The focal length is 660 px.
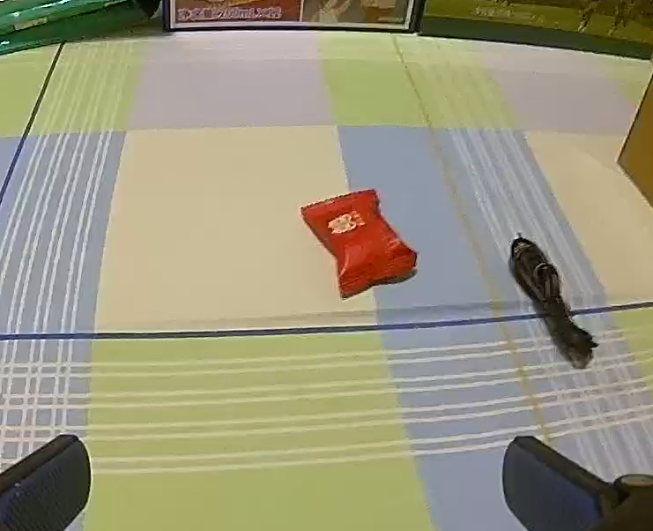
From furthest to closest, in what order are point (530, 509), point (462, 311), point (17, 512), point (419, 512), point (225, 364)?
point (462, 311), point (225, 364), point (419, 512), point (530, 509), point (17, 512)

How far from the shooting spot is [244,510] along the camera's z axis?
259 mm

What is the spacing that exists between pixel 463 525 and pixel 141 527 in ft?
0.45

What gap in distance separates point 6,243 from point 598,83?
0.51m

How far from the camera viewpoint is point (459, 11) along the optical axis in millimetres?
555

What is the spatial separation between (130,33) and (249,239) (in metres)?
0.27

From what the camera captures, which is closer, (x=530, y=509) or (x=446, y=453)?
(x=530, y=509)

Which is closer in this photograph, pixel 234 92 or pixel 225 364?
pixel 225 364

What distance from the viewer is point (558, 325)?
1.120 feet

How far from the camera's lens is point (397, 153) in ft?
1.45

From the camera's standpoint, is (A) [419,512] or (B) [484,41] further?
(B) [484,41]

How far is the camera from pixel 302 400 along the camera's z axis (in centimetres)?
30.1

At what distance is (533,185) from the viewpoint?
0.44 metres

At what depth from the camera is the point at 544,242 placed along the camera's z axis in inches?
15.67

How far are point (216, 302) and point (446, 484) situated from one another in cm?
14.6

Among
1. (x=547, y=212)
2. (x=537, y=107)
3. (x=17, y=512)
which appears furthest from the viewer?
(x=537, y=107)

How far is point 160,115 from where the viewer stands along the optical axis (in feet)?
1.45

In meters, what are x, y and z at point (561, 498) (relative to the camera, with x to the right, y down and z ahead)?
(0.042, 0.041, 0.107)

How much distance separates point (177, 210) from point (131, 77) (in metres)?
0.16

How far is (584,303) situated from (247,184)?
0.707 ft

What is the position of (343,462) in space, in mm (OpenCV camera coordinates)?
(8, 86, 281)

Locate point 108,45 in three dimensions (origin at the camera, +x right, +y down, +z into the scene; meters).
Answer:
(-0.178, -0.182, 0.501)

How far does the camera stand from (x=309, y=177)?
411mm
